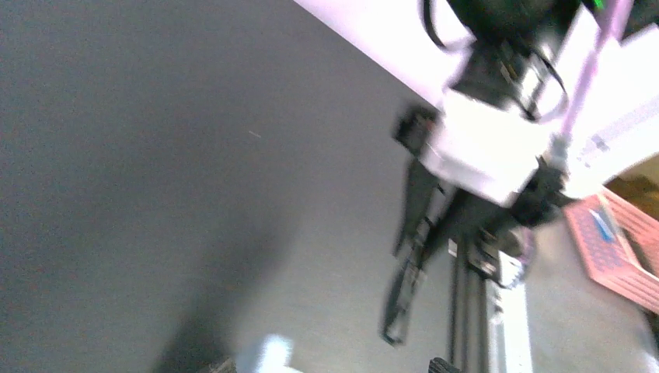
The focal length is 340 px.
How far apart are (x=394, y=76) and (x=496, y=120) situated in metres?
0.590

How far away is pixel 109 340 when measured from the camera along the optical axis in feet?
0.795

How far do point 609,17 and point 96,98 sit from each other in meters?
0.420

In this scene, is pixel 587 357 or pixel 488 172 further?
pixel 587 357

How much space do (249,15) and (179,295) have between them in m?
0.457

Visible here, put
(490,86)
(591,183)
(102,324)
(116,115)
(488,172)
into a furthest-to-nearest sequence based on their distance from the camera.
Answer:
(591,183) > (116,115) > (102,324) > (490,86) > (488,172)

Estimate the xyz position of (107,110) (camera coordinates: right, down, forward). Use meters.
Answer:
(-0.224, -0.078, 0.334)

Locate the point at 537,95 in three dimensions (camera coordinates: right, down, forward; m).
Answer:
(0.110, -0.050, 0.181)

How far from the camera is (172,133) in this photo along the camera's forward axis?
1.176 ft

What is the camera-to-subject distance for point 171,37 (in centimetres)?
43.0

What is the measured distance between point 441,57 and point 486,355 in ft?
1.782

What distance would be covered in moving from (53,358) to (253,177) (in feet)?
0.739

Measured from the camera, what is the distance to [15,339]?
21.9cm

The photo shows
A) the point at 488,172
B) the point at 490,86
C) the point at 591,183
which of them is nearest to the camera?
the point at 488,172

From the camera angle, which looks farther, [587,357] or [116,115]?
[587,357]

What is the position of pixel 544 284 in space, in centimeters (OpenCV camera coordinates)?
(35.9, 16.2, 56.7)

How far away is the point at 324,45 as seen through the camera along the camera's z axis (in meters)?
0.616

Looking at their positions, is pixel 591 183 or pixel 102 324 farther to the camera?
pixel 591 183

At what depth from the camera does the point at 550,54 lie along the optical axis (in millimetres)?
180

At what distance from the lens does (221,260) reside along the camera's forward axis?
31.4 centimetres

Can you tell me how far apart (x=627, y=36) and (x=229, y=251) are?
1.103 ft

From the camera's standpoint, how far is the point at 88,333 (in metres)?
0.238

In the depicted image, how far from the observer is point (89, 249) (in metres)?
0.265
